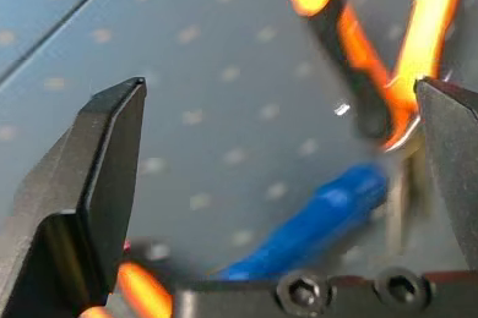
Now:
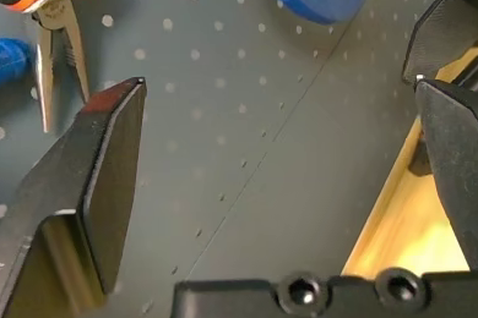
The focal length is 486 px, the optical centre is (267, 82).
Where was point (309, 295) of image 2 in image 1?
on the gripper
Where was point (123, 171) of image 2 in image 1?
on the gripper
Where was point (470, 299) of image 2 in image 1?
on the gripper
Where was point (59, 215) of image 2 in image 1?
on the gripper
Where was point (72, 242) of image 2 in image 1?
on the gripper
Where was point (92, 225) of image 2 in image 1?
on the gripper
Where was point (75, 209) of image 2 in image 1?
on the gripper
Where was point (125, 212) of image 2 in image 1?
on the gripper
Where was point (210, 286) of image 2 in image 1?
on the gripper
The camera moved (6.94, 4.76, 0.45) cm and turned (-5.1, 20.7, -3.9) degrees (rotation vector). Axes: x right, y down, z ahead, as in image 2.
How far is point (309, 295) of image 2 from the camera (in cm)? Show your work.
In image 1: it moves with the camera, so can't triangulate
Depth: about 6.3 cm
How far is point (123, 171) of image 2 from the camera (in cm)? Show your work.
In image 1: it moves with the camera, so can't triangulate
Depth: about 10.3 cm
